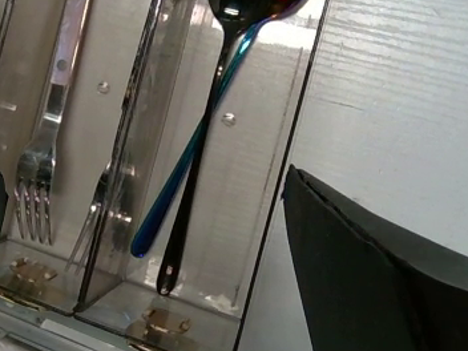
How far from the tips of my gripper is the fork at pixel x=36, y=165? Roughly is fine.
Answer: The gap is 18cm.
